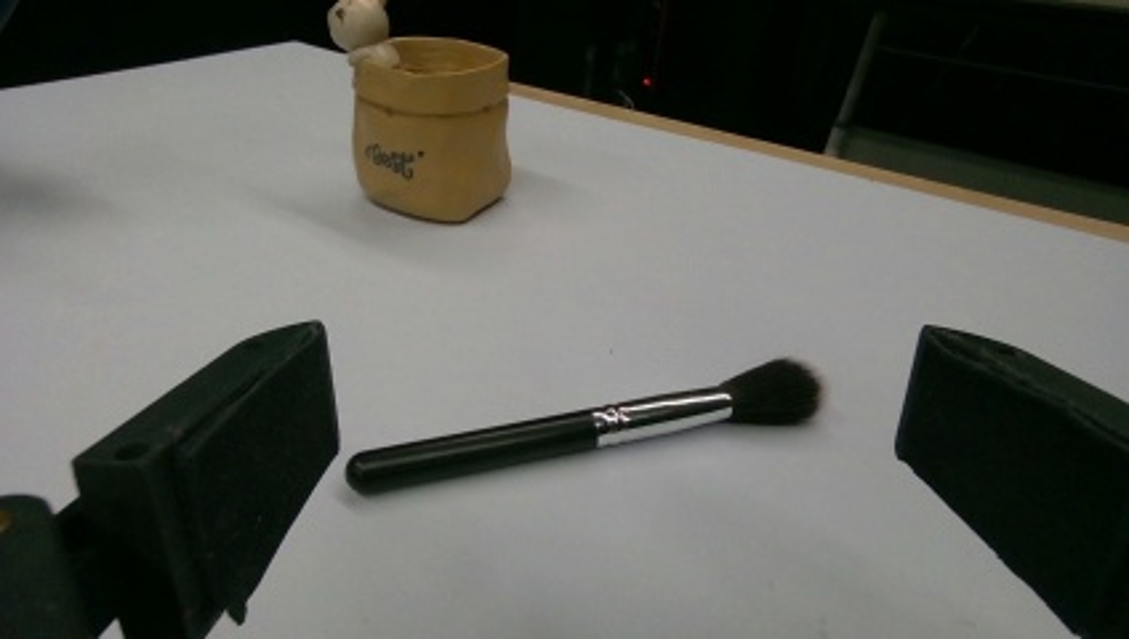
> Which is the more distant of the tan bag-shaped cup and the black makeup brush?
The tan bag-shaped cup
> How much jaw opening does the tan bag-shaped cup require? A rough figure will do.
3 in
> What is the direct line distance between the black makeup brush at 770,395 and the tan bag-shaped cup at 432,102? A rough figure will do.
8 in
